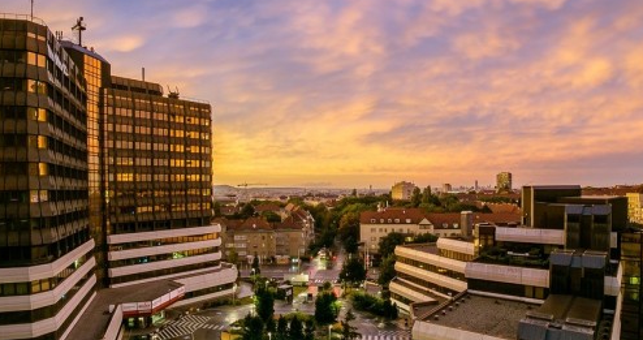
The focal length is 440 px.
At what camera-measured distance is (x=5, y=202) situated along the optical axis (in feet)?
143

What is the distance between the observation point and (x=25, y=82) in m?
45.4

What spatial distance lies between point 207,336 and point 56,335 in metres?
27.3

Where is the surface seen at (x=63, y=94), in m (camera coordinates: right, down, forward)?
(-33.19, -9.60, 55.41)

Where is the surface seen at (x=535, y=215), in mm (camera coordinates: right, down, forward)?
(25456, 5652, 55213)

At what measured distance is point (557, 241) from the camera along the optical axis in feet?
164

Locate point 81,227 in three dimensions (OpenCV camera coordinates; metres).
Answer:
(-35.03, 8.39, 61.81)

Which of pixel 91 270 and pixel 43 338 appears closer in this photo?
pixel 43 338

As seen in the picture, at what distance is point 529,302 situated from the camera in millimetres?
45053

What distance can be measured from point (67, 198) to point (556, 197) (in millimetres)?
62524

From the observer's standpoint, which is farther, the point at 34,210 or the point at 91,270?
the point at 91,270

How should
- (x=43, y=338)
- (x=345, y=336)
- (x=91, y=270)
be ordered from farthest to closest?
1. (x=91, y=270)
2. (x=43, y=338)
3. (x=345, y=336)

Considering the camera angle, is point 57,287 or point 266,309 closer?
point 57,287

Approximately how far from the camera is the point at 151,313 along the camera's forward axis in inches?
2568

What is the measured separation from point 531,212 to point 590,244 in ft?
39.0

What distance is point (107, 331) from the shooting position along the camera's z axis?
49129 mm

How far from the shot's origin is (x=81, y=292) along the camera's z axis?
183ft

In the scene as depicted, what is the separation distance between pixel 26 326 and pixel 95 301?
2467cm

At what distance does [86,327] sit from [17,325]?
1160 centimetres

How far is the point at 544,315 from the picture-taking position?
33.8 meters

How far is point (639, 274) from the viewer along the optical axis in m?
48.8

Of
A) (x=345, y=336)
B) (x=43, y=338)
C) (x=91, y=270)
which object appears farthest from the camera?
(x=91, y=270)

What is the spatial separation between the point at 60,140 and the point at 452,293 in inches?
2418
